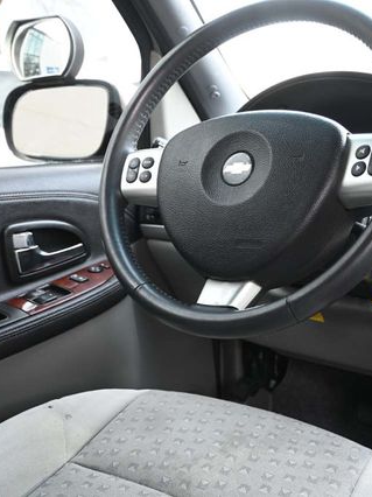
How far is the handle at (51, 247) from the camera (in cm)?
82.0
